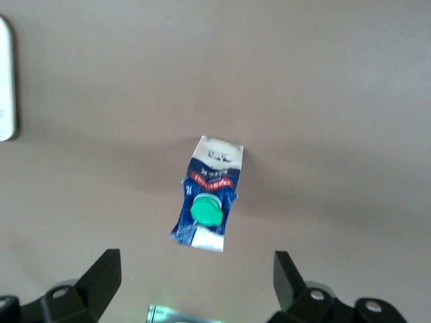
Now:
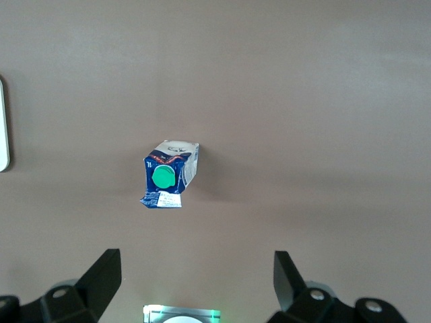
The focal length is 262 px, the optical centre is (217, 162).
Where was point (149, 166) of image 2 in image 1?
[189, 193]
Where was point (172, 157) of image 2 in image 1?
[217, 178]
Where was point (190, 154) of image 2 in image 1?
[238, 172]
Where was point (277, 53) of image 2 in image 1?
[375, 47]
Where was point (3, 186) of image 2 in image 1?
[6, 155]
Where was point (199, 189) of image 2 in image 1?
hidden
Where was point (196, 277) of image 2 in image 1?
[211, 289]
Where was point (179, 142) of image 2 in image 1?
[221, 143]
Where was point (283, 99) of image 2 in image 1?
[365, 110]
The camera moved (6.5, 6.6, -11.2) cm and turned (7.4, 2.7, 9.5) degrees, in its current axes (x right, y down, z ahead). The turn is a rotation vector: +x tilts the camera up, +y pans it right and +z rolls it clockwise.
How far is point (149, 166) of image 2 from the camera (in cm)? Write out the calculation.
Match in image 1: (189, 193)
Lens distortion: small
Corrected for the turn = (189, 193) rotated by (-7.4, -2.7, -9.5) degrees = (184, 234)
Disparity in y = 234 - 166 = 68 px
Pixels from centre = 234 - 162 = 72 px
Depth = (focal length · move down - pixels from centre · move ahead) / disparity = (262 · 6.6 - 72 · (-11.2)) / 68 = (1729.2 - (-806.4)) / 68 = 2535.6 / 68 = 37.3 cm
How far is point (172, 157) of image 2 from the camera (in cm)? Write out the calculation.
Match in image 1: (217, 178)
Lens distortion: small
Corrected for the turn = (217, 178) rotated by (-7.4, -2.7, -9.5) degrees = (210, 213)
Disparity in y = 213 - 157 = 56 px
Pixels from centre = 213 - 162 = 51 px
Depth = (focal length · move down - pixels from centre · move ahead) / disparity = (262 · 6.6 - 51 · (-11.2)) / 56 = (1729.2 - (-571.2)) / 56 = 2300.4 / 56 = 41.1 cm
